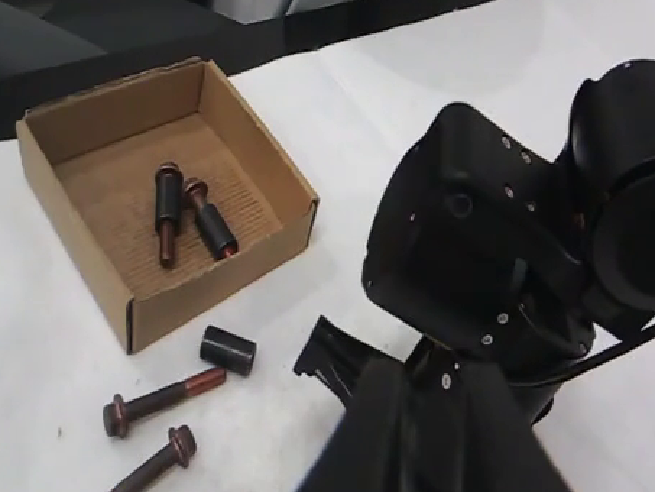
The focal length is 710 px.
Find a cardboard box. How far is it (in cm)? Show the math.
Position in the image: (233, 259)
Edge pixels: (64, 243), (262, 124)
Apparent size = sqrt((262 - 64)**2 + (243 - 124)**2) = 231 px
True size ~ 14.8 cm
Depth = focal length * true size / apparent size = 710 * 14.8 / 231 = 45.5 cm
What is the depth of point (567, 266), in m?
0.278
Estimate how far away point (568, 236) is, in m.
0.282
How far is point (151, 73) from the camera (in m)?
0.511
